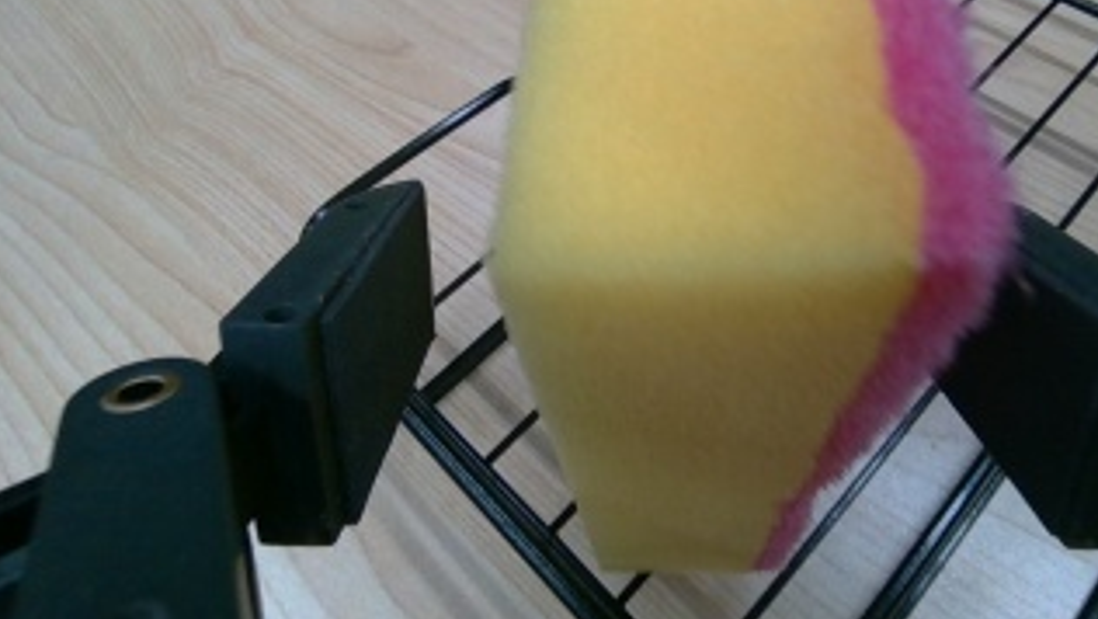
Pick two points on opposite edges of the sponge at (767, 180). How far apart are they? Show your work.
True size: about 2.8 cm
Edge pixels: (505, 180), (1002, 180)
Size in the image = 1002 - 505 = 497 px
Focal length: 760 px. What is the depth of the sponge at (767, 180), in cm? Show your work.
Depth = focal length * true size / size in the image = 760 * 2.8 / 497 = 4.3 cm
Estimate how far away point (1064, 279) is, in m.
0.077
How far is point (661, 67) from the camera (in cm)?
4.8
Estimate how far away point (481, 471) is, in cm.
13.5
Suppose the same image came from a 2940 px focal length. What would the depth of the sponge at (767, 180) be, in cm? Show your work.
Depth = focal length * true size / size in the image = 2940 * 2.8 / 497 = 16.6 cm
